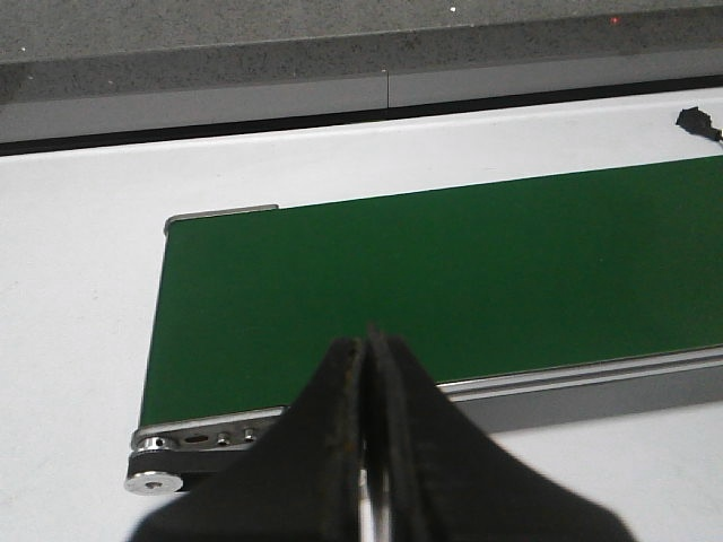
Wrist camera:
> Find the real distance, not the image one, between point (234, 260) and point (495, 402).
Looks like 18.5cm.
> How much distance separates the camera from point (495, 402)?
About 31.9cm.
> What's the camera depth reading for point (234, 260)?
Maybe 36.4cm.
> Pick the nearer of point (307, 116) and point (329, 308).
Point (329, 308) is nearer the lens.
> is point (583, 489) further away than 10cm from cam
Yep
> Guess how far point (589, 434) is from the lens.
34.8cm, roughly.
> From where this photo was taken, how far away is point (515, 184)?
That's 39.8cm.
